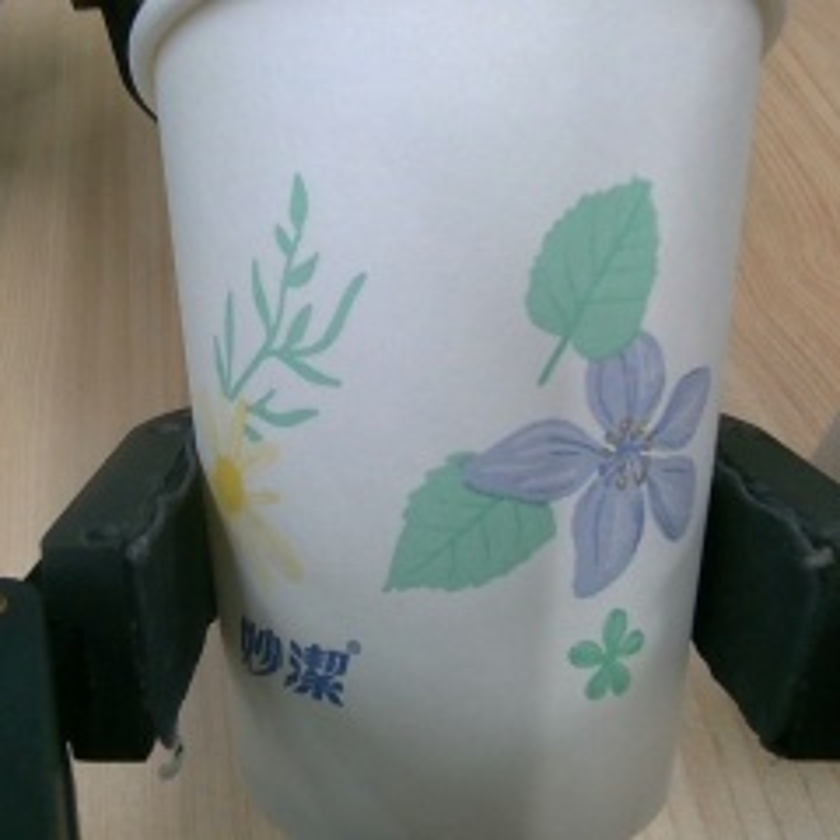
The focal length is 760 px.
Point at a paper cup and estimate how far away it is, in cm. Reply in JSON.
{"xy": [456, 166], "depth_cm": 5.9}
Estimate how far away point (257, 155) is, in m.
0.063
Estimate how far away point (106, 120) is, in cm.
32.8
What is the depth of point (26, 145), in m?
0.327
